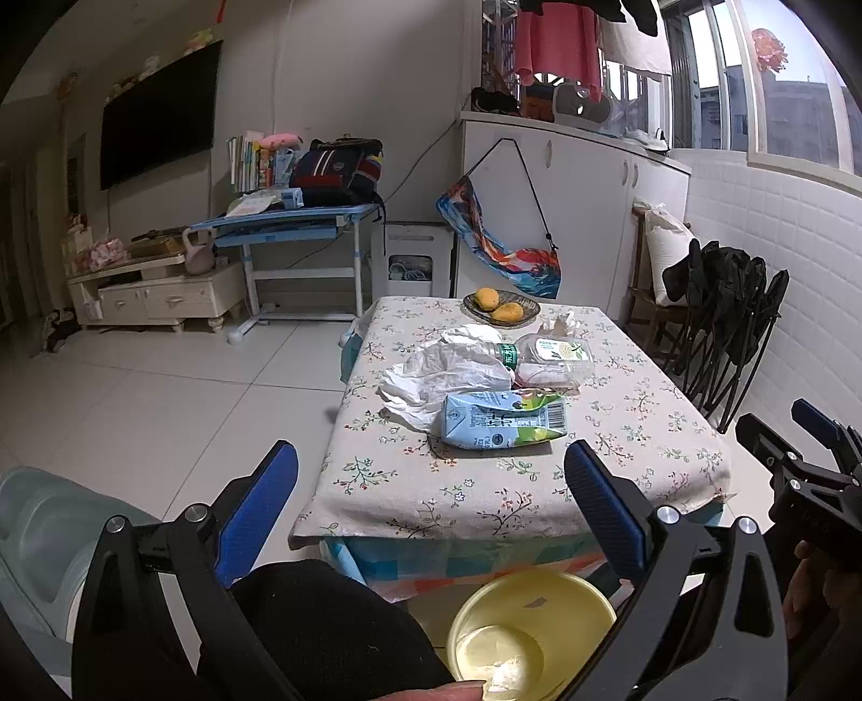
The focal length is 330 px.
- Is the milk carton seen at (504, 420) less wide than 2.4 centimetres? Reply YES or NO.
= NO
- Within the camera frame, is the yellow basin seen at (539, 598) situated up or down from the milk carton seen at (504, 420)?
= down
